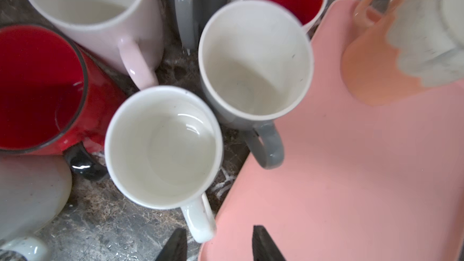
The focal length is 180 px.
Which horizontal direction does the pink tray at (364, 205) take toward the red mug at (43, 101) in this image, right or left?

Left.

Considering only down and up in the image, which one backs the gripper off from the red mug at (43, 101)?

Down.

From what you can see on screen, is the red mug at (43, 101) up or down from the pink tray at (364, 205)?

Up.

